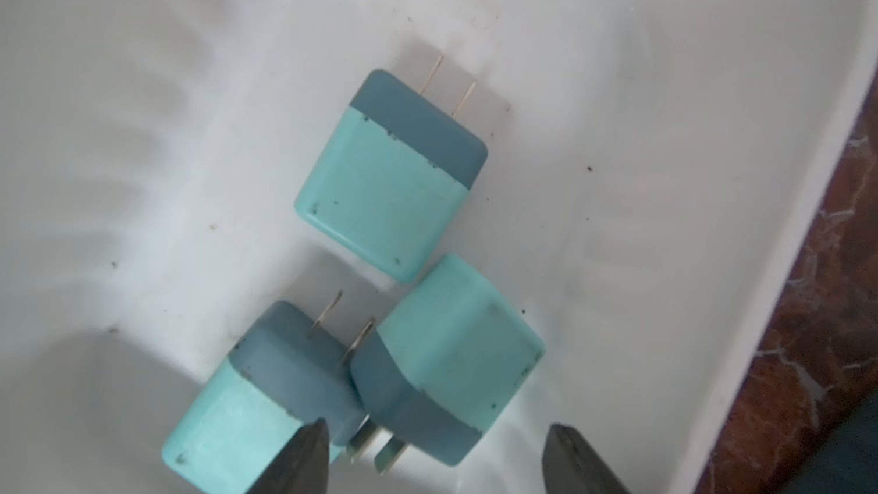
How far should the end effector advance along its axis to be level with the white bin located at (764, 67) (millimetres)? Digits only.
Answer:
46
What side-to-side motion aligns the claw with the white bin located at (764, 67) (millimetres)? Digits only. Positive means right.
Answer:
85
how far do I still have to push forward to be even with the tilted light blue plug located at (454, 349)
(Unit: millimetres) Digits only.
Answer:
24
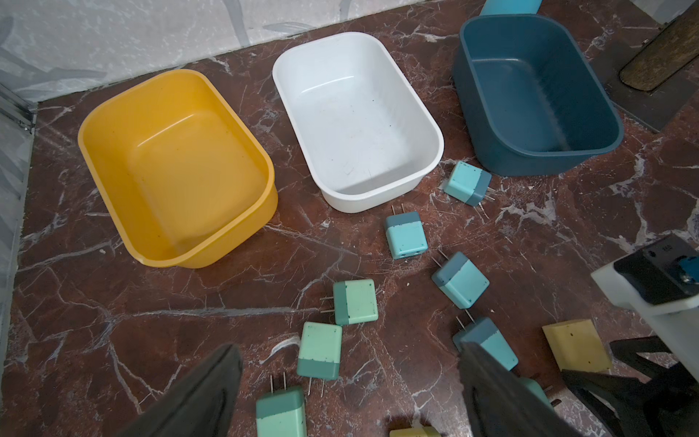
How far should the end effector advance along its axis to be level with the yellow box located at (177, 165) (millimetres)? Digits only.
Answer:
278
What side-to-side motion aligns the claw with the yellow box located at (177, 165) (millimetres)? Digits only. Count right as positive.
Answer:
-241
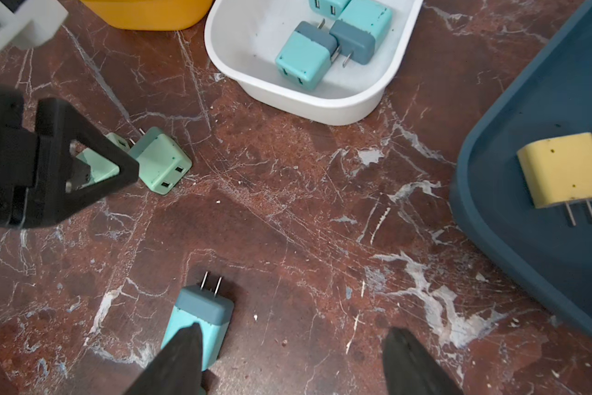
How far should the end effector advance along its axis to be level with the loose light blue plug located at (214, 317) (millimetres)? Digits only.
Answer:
99
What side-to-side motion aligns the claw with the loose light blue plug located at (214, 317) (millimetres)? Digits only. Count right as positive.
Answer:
-59
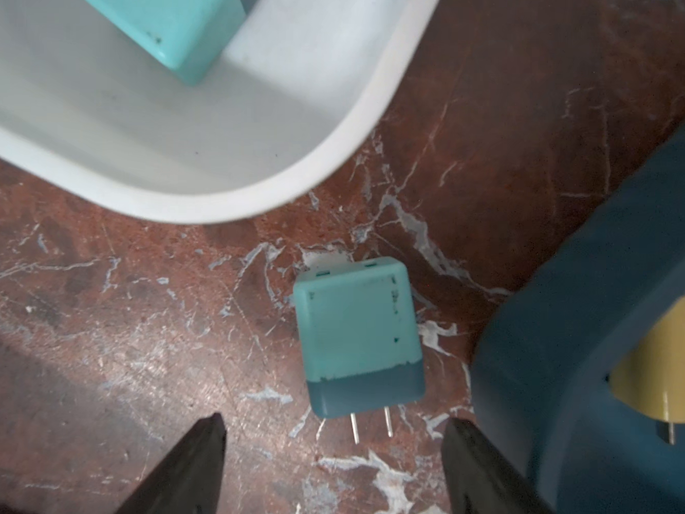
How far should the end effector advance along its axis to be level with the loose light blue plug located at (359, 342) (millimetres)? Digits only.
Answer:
27
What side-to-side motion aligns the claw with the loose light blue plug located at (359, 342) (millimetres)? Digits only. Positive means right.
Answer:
9
